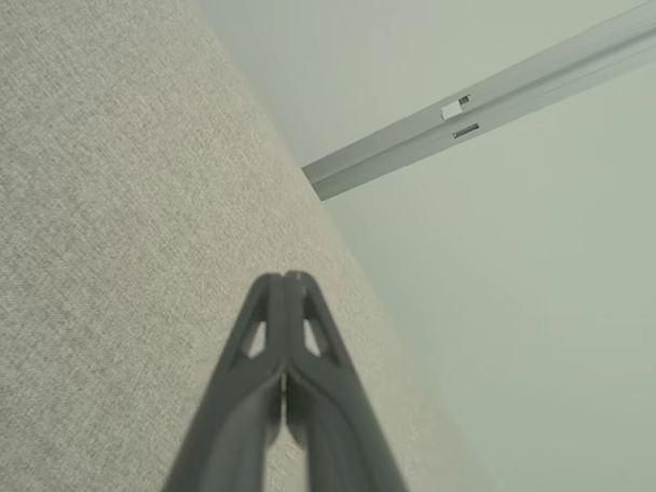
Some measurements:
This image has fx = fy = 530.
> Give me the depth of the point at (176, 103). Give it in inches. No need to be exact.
About 11 inches.
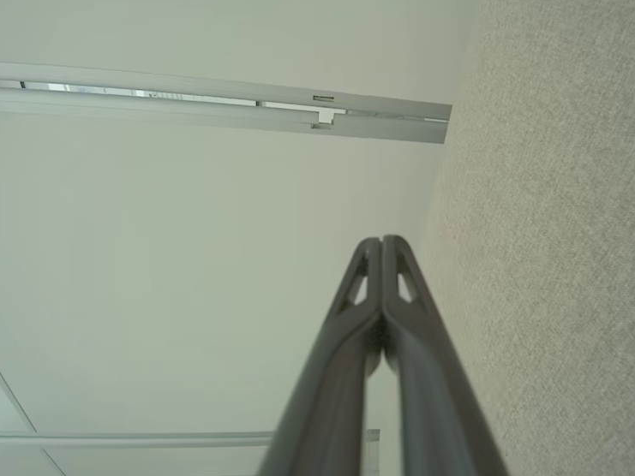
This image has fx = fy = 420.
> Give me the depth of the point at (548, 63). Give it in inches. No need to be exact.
About 8 inches.
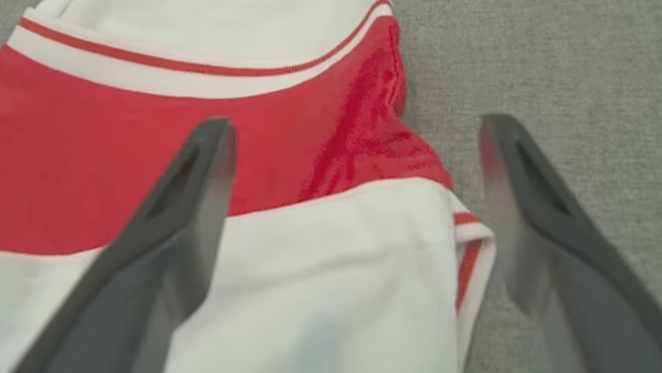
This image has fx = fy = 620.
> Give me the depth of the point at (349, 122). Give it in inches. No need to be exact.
About 7 inches.
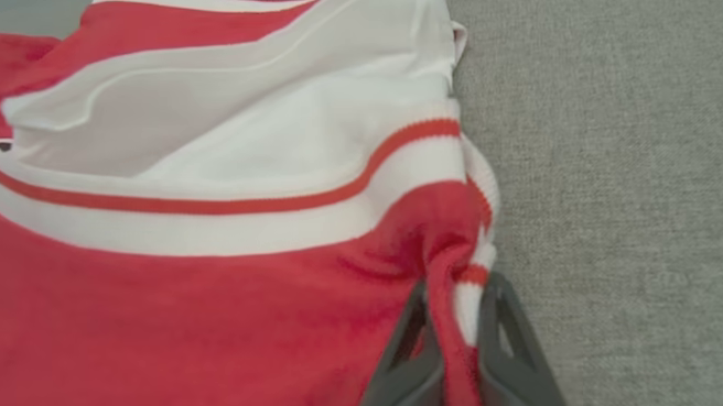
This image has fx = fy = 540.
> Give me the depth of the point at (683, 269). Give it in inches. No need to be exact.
About 5 inches.
